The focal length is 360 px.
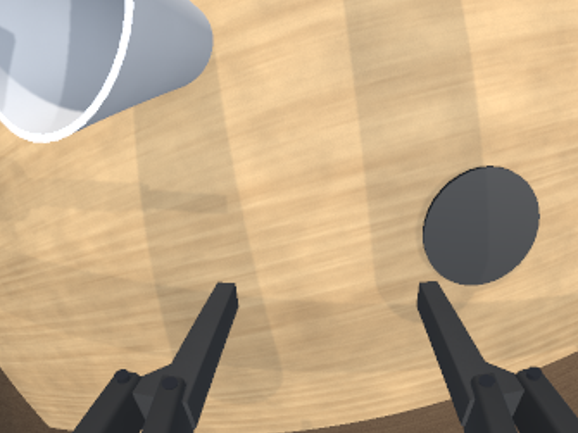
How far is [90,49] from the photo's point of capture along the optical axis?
0.524 ft

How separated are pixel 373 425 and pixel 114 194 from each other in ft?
4.529

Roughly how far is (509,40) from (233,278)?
0.240m

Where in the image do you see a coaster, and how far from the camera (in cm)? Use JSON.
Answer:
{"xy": [480, 225], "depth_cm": 21.2}

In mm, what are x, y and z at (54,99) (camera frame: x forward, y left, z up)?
(132, 105, 49)

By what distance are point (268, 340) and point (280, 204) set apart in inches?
4.40

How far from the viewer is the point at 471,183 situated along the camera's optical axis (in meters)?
0.203

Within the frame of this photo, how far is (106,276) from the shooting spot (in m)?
0.266

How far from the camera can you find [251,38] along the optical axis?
0.628 ft

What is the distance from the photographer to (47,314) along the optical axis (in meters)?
0.296

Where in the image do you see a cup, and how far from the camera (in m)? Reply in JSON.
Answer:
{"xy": [78, 31], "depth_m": 0.147}

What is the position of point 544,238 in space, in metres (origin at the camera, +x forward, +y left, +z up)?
(0.214, -0.182, -0.018)

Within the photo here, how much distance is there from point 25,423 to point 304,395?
2.610 meters

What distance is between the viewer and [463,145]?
0.199 m

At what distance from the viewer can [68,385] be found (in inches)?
13.26

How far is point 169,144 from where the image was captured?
22.0 cm
